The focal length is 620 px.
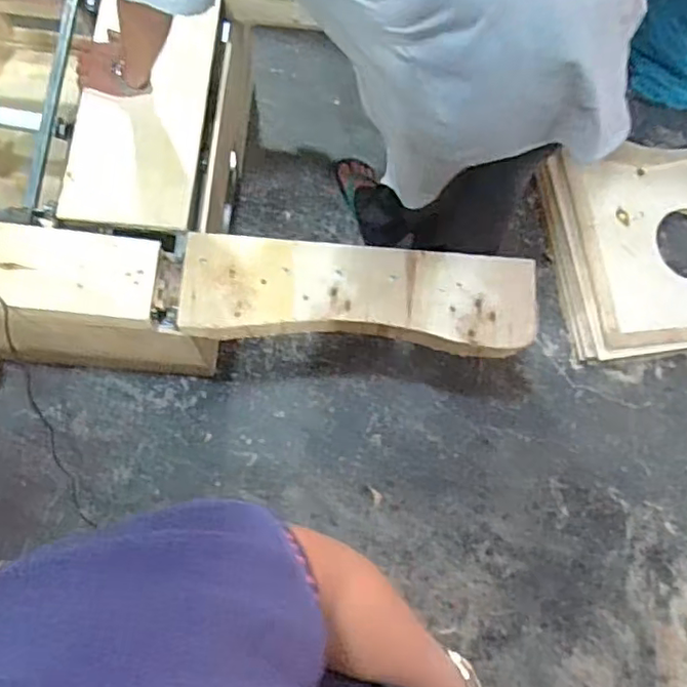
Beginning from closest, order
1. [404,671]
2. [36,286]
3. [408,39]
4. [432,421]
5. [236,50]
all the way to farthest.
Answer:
[404,671] < [408,39] < [36,286] < [236,50] < [432,421]

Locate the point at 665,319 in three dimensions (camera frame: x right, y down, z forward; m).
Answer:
(0.760, -0.057, 1.461)

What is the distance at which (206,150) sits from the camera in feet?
3.551

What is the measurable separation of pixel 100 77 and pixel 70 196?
21.0cm

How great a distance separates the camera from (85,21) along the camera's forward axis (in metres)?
1.115

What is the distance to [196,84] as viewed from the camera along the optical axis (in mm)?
1052

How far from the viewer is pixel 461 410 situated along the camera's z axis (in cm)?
138.6

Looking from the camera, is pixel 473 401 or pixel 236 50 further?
pixel 473 401

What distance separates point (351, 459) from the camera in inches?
53.13

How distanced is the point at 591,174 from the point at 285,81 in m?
0.774

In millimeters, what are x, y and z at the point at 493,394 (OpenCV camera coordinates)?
(337, 114, 1391)

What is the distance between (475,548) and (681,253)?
86.3 centimetres

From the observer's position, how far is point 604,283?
144.7cm

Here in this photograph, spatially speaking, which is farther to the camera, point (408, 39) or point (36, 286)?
point (36, 286)

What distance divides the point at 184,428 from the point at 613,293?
3.345 feet

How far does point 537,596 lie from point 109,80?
127.8 cm

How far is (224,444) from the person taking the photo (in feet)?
4.325

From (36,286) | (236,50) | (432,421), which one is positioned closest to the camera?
(36,286)

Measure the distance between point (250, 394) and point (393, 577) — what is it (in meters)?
0.488

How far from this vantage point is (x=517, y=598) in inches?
50.86

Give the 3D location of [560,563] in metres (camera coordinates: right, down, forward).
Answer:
(0.459, 0.466, 1.313)

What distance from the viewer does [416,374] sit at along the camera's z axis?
1.401m

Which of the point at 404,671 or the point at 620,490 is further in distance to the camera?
the point at 620,490
